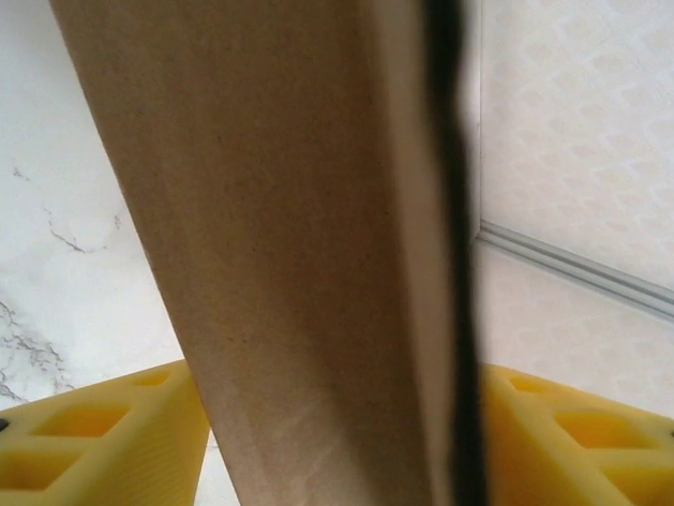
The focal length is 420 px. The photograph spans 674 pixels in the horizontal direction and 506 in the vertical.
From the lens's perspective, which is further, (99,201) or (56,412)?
(99,201)

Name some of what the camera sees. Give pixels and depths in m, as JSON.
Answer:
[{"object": "box", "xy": [305, 264], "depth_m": 0.067}]

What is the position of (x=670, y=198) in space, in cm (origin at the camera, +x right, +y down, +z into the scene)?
(40.4, -6.6, 50.4)

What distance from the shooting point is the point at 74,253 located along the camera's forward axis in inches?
7.81

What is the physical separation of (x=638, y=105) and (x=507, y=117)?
15.3 centimetres

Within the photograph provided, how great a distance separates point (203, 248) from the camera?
69 mm

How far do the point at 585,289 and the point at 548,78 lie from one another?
0.388 m

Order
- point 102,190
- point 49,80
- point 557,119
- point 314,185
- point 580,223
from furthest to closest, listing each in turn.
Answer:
point 580,223 > point 557,119 > point 102,190 > point 49,80 > point 314,185

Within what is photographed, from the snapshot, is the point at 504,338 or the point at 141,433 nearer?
the point at 141,433

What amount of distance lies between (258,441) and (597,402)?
0.207 ft

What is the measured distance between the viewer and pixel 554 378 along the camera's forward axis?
25.37 inches

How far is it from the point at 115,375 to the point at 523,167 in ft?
1.914

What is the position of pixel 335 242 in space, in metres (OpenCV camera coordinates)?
(0.000, -0.002, 0.064)

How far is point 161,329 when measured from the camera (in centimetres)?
26.1

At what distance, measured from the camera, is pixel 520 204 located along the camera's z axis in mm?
689

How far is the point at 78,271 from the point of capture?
0.669ft

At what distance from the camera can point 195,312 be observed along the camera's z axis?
2.95 inches

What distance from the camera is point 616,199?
0.555 m
